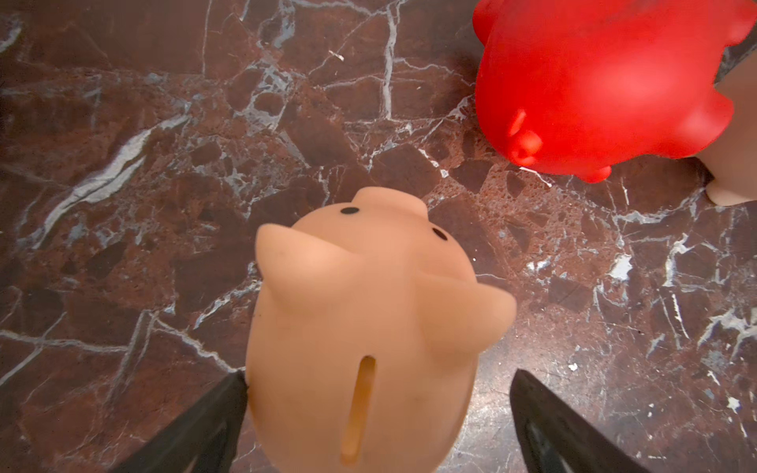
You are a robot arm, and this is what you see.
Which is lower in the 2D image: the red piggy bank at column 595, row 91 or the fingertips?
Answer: The fingertips.
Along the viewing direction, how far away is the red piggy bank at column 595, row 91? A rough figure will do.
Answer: 12 cm.
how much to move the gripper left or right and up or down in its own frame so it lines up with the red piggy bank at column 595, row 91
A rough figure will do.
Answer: Right by 10 cm, then up by 9 cm.
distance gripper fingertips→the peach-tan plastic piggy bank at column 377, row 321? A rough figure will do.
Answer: 3 cm.
